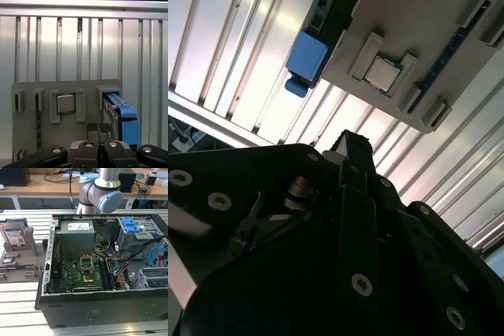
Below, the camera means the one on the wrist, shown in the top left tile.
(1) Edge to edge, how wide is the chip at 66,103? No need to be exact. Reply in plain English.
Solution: Measured across, the chip at 66,103 comes to 3 centimetres.
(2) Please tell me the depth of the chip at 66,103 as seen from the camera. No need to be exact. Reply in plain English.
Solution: From the lens, the chip at 66,103 is about 36 centimetres away.
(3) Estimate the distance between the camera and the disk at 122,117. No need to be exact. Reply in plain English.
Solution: The distance between the lens and the disk at 122,117 is 21 centimetres.
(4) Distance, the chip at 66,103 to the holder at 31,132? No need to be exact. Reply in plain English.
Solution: distance from the chip at 66,103 to the holder at 31,132 is roughly 9 centimetres
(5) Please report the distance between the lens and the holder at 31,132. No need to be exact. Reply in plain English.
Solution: The camera is separated from the holder at 31,132 by 36 centimetres.
